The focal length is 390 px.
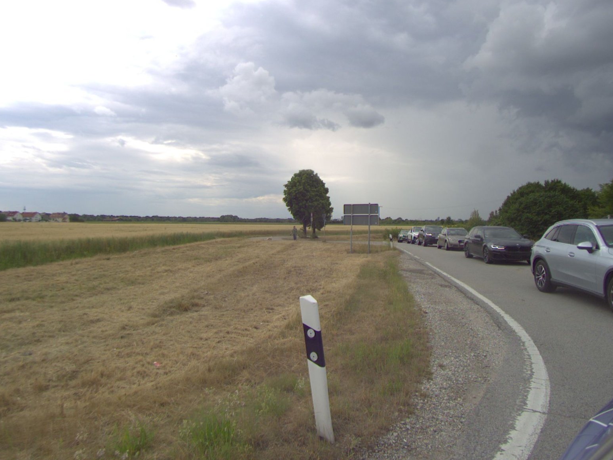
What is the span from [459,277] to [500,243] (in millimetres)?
5118

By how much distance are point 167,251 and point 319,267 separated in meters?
11.0

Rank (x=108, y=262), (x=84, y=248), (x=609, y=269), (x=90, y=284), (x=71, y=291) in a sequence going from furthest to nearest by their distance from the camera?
(x=84, y=248)
(x=108, y=262)
(x=90, y=284)
(x=71, y=291)
(x=609, y=269)

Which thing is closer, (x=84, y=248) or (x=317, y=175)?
(x=84, y=248)

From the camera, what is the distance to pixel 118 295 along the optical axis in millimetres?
8588

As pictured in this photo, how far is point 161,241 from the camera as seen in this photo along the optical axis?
2814 cm

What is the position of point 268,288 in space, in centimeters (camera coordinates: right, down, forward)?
(-94, 138, 966)

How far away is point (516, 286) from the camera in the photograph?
9779mm

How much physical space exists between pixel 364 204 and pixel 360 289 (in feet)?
49.5

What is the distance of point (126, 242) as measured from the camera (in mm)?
22061

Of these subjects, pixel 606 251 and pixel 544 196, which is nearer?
pixel 606 251

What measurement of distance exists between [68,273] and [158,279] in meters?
2.90

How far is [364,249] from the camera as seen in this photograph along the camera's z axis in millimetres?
23744

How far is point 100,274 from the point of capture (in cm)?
1180

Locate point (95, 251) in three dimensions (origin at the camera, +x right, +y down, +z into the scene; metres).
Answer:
(-11.07, 1.07, 20.10)

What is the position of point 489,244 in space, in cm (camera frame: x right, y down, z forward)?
(741, 56, 1637)

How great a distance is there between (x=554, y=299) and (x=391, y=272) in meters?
5.02

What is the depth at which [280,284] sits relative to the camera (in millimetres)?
10340

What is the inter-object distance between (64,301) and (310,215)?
40882mm

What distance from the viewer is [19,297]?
8.20 meters

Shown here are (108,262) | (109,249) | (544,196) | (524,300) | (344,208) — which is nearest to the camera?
(524,300)

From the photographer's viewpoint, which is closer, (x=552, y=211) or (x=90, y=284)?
(x=90, y=284)

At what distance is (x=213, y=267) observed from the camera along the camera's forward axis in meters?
14.7
